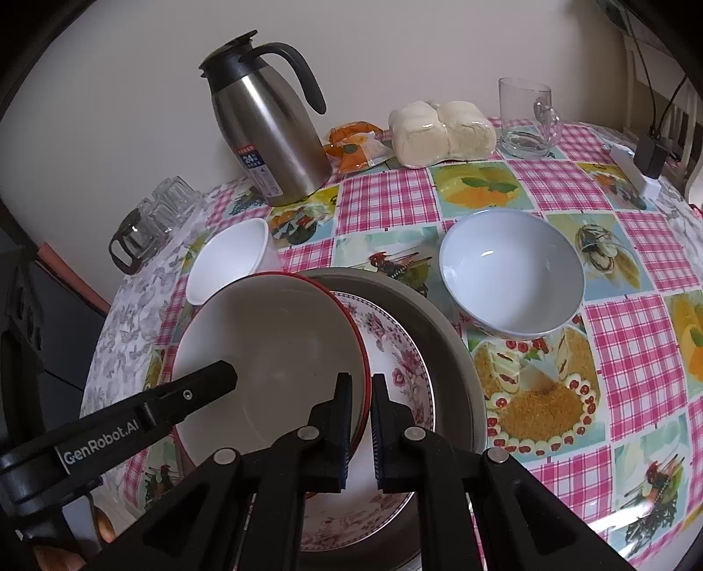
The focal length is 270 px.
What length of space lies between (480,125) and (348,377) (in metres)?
0.349

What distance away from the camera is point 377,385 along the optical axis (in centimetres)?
10.8

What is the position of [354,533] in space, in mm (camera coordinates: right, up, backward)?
(-1, -123, -111)

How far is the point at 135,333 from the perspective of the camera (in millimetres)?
369

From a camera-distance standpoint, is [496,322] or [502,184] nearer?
[496,322]

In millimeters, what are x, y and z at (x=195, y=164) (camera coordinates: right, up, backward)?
(-396, 358, -508)

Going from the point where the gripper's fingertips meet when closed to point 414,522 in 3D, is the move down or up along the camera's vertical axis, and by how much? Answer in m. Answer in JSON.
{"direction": "down", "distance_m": 0.074}

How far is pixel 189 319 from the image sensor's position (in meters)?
0.328

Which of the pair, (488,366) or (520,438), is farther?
(488,366)

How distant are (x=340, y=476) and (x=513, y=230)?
22.2 cm

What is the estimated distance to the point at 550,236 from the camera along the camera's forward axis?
174 millimetres

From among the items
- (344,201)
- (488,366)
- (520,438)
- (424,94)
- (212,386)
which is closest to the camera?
(212,386)

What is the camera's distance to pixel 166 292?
38.9cm

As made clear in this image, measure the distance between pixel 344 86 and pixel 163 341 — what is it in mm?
540

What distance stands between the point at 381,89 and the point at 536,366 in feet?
1.687

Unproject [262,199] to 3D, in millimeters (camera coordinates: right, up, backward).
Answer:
(-168, 198, -434)

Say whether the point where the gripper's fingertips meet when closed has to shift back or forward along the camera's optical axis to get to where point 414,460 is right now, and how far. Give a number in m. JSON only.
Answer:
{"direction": "back", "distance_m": 0.058}

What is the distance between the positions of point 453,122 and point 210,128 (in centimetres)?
50.6

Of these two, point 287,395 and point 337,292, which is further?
point 337,292

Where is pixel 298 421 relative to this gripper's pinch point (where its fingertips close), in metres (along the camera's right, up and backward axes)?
(-0.036, -0.030, -0.021)

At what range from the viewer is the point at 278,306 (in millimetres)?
146

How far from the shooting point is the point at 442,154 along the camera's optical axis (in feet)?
1.025

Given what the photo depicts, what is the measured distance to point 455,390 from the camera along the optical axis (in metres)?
0.132

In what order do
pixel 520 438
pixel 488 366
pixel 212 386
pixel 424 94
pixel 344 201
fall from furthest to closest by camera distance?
pixel 424 94
pixel 344 201
pixel 488 366
pixel 520 438
pixel 212 386

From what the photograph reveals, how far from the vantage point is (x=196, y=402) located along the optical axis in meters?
0.117

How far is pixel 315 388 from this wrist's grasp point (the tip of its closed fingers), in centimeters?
3.6

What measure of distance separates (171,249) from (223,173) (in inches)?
8.85
